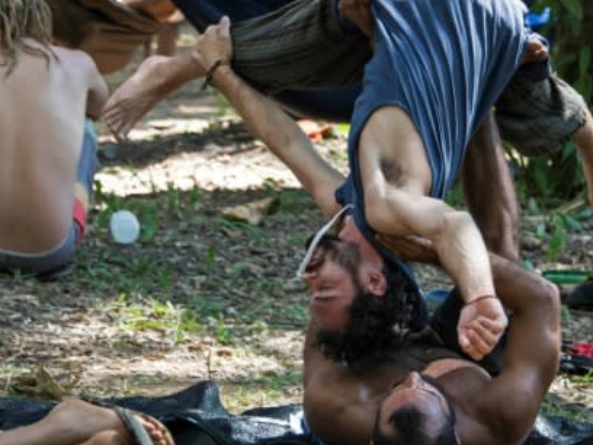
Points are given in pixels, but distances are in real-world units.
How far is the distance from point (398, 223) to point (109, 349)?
2466 mm

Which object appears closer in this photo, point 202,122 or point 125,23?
point 125,23

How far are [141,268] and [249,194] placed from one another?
8.53 ft

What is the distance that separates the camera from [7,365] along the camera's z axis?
902cm

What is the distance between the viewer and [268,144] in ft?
27.8

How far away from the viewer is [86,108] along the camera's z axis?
11.2 meters

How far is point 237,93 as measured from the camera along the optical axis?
866 cm

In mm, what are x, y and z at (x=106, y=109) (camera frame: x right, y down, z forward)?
(-509, -303, 8732)

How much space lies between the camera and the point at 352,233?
7493 millimetres

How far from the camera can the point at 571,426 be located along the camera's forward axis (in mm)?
8091

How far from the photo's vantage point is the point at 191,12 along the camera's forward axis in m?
11.7

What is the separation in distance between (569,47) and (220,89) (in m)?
4.79

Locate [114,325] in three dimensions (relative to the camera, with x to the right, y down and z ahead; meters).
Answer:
(-0.56, 0.31, 9.99)

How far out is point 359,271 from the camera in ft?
24.4

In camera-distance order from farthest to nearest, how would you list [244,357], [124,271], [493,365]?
1. [124,271]
2. [244,357]
3. [493,365]

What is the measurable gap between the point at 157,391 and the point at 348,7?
1194 millimetres

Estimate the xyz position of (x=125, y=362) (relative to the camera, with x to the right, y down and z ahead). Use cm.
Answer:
(-49, 40, 927)

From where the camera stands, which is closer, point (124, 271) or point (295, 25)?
point (295, 25)

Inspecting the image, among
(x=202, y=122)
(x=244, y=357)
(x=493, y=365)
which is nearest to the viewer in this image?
(x=493, y=365)

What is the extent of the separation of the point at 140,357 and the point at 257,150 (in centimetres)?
603

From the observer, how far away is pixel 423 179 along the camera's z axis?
7.53 m

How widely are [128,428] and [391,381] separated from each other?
4.44 ft

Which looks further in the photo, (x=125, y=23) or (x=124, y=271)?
(x=125, y=23)
